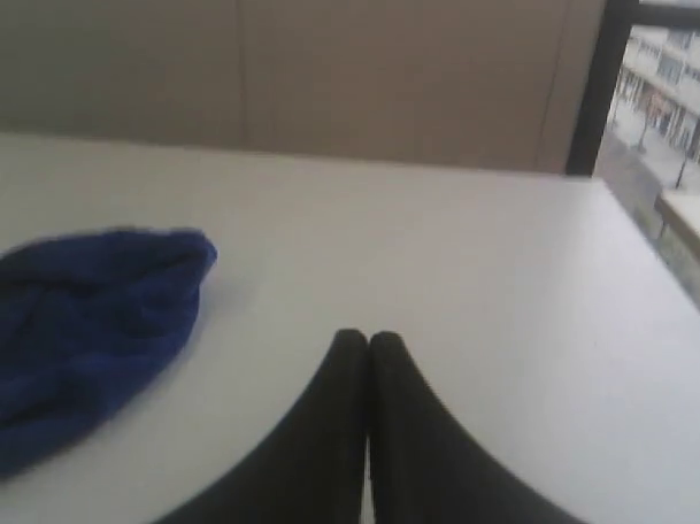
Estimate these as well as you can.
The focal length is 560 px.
* **the blue towel at x=92, y=316 forward offset from fingertips along the tool axis:** 24.7 centimetres
* **the blue towel at x=92, y=316 horizontal side vs hand:** left
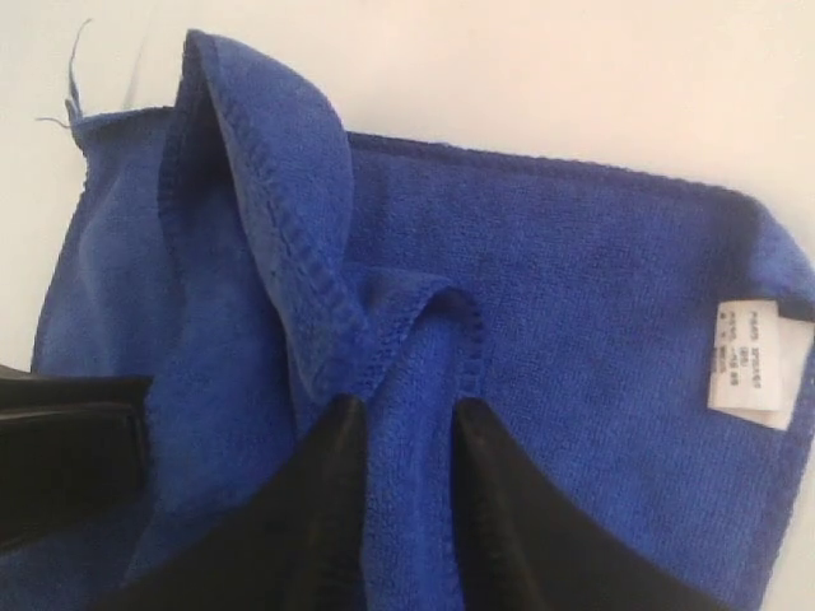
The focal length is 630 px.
* **the white label at x=760, y=360 forward offset from fingertips along the tool axis:** 2.9 centimetres
* **the white label at x=760, y=360 horizontal side vs hand:** right
